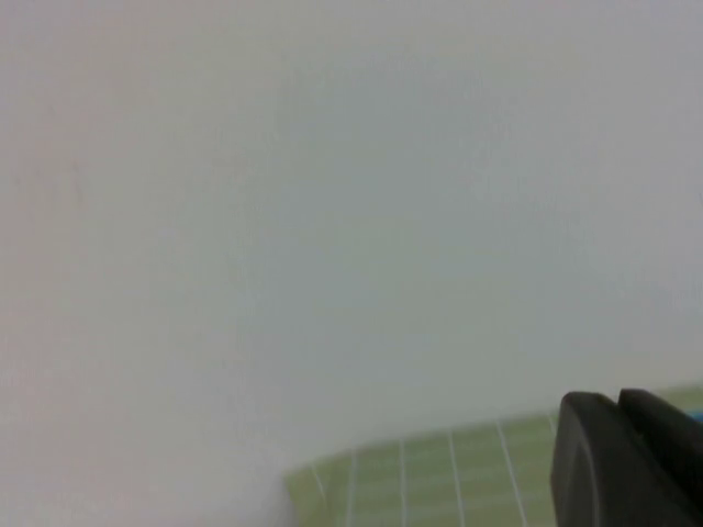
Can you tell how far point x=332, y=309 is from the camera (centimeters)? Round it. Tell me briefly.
47 cm from the camera.
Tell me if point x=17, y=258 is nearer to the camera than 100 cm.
yep
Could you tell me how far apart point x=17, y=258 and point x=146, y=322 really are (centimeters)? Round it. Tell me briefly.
~10 cm
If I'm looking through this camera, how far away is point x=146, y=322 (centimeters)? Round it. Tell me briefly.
Roughly 48 cm.
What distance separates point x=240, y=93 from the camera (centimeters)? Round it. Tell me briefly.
43 cm, roughly.
